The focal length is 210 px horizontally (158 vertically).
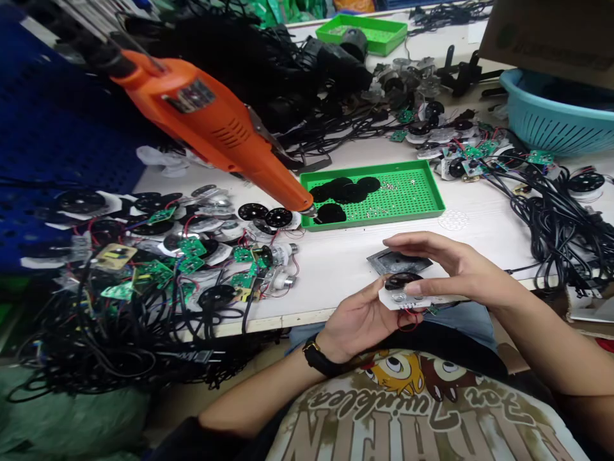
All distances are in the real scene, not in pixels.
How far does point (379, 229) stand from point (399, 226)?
0.117 feet

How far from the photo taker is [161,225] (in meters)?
0.384

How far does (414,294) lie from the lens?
166 millimetres

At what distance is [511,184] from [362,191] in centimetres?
28.3

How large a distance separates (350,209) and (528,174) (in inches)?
13.67

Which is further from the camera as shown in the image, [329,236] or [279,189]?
[329,236]

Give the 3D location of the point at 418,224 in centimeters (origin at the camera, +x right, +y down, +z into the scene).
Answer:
(18.9, -1.5, 32.5)

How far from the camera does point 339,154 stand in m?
0.463

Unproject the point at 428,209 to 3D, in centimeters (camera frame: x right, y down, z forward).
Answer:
(20.8, -5.2, 32.3)

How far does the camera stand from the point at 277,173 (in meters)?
0.200

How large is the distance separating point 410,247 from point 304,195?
0.148 metres

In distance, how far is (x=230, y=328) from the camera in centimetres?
36.8

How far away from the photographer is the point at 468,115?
1.234ft

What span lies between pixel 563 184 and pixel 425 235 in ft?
1.217

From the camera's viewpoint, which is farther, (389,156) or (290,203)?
(389,156)

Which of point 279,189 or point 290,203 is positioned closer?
point 279,189

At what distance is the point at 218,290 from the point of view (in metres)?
0.369

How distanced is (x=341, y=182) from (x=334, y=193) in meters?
0.032

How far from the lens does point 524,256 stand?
0.234 metres

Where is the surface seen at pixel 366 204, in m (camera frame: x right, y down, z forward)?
(0.106, -0.064, 0.371)

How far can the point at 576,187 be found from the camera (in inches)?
8.80
